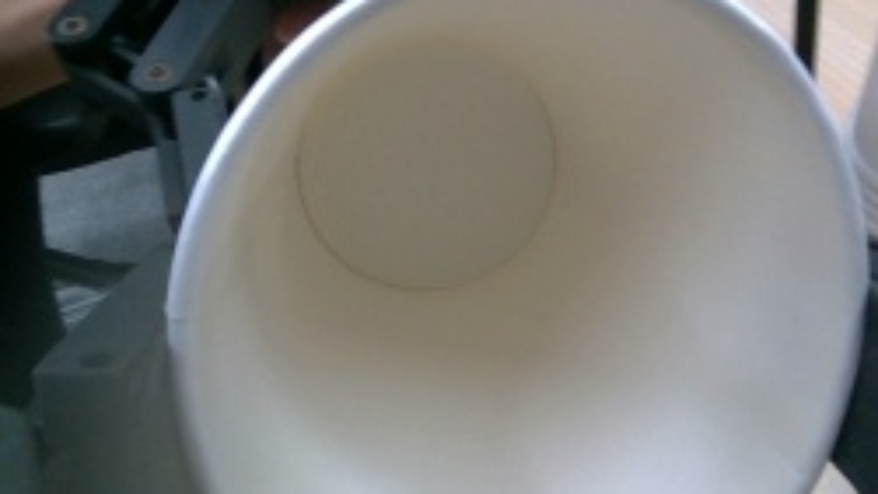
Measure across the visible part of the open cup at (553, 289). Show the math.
True span ≈ 6.9 cm
Edges: (169, 289), (865, 289)
Span in pixels = 865 - 169 = 696 px
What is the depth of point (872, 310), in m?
0.079
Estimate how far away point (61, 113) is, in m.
0.379
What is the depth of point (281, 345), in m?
0.097
